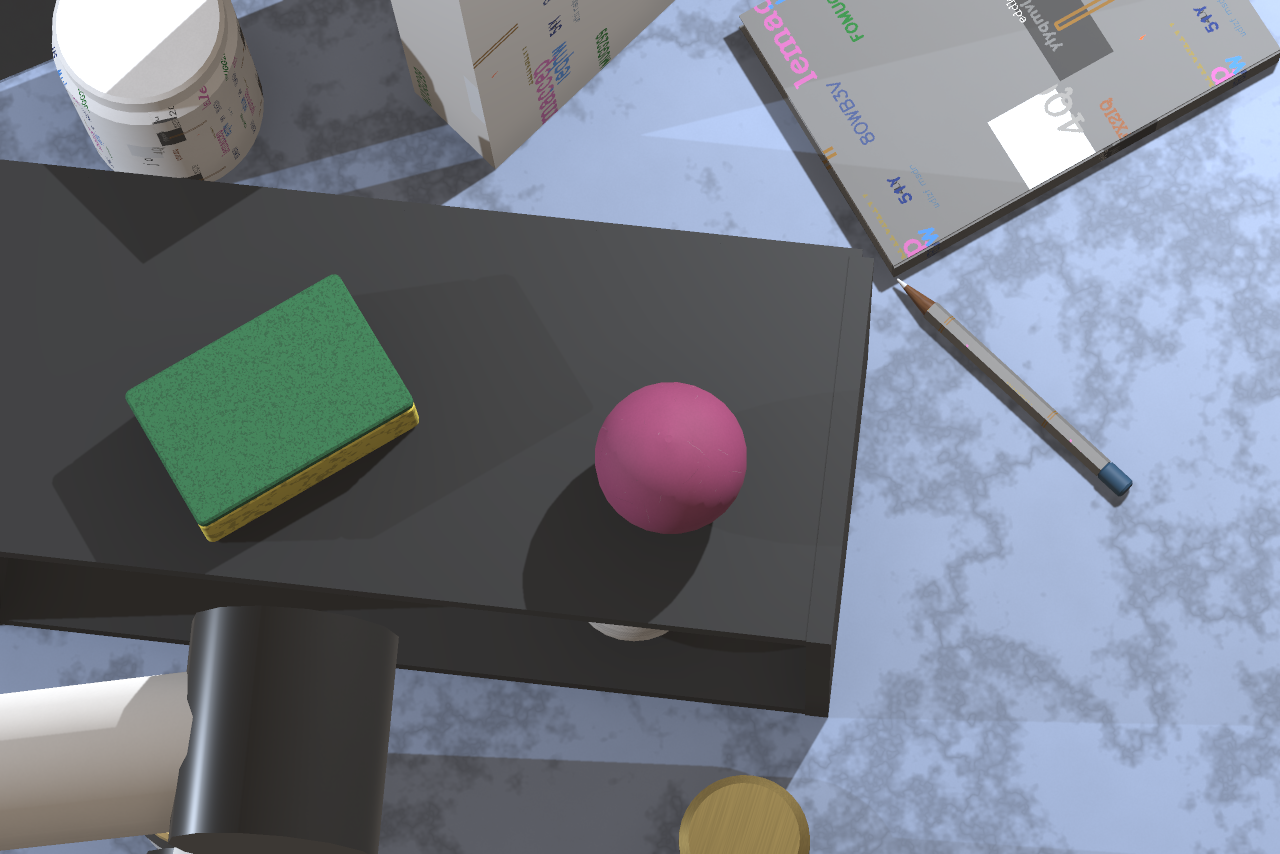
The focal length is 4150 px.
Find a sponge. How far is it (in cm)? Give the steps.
Location: (273, 407)
Endpoints: (166, 469), (380, 345)
Apparent span = sqrt((380 - 166)^2 + (469 - 345)^2) = 247 px
True span ≈ 10.0 cm
Distance from the camera = focal length * true span / apparent span = 4150 * 10.0 / 247 = 168.0 cm
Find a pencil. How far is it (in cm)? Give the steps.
Location: (1020, 392)
Endpoints: (897, 279), (1127, 490)
Apparent span = sqrt((1127 - 897)^2 + (490 - 279)^2) = 312 px
True span ≈ 14.1 cm
Distance from the camera = focal length * true span / apparent span = 4150 * 14.1 / 312 = 187.5 cm
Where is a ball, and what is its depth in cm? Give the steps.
Location: (670, 458)
Endpoints: (595, 458), (746, 458)
Apparent span = 746 - 595 = 151 px
True span ≈ 6.0 cm
Distance from the camera = focal length * true span / apparent span = 4150 * 6.0 / 151 = 164.9 cm
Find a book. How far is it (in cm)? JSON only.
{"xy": [988, 96], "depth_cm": 187.6}
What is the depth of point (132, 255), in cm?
172.4
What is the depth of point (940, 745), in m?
1.81
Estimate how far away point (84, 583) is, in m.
1.84
